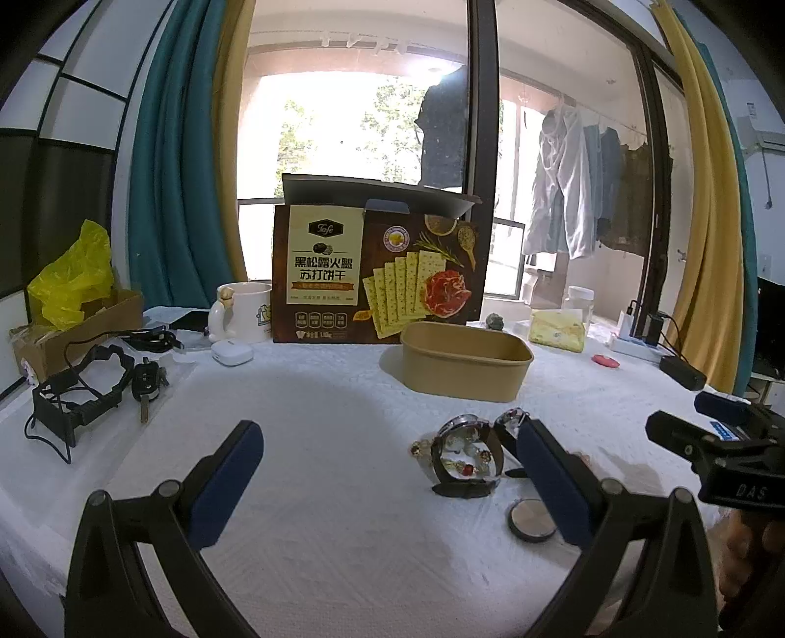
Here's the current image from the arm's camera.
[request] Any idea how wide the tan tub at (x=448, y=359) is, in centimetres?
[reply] Looks like 14.7 centimetres.
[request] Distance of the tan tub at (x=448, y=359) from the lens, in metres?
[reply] 0.328 metres or so.
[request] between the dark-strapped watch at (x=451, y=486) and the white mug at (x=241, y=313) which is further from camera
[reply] The white mug sits farther back.
